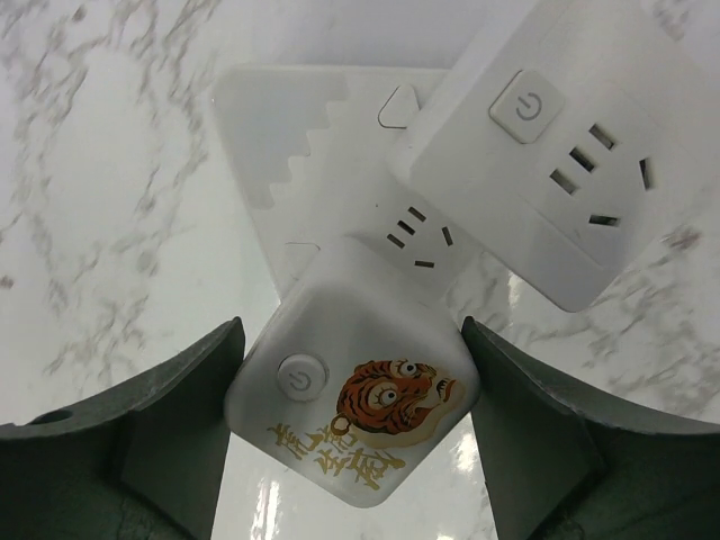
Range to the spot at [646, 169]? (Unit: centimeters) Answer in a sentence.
The depth of the spot at [646, 169] is 11.6 cm.
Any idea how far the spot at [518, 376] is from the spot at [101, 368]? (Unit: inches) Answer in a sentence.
The direct distance between the spot at [518, 376] and the spot at [101, 368] works out to 9.1 in.
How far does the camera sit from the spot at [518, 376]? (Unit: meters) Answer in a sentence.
Along the camera's viewing axis, the spot at [518, 376] is 0.096 m out.
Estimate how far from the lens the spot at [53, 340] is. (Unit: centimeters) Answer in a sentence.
Measured from the camera, the spot at [53, 340] is 24.6 cm away.
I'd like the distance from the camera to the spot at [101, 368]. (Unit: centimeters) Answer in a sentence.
The range from the camera to the spot at [101, 368] is 24.2 cm.
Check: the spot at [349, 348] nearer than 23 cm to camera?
yes
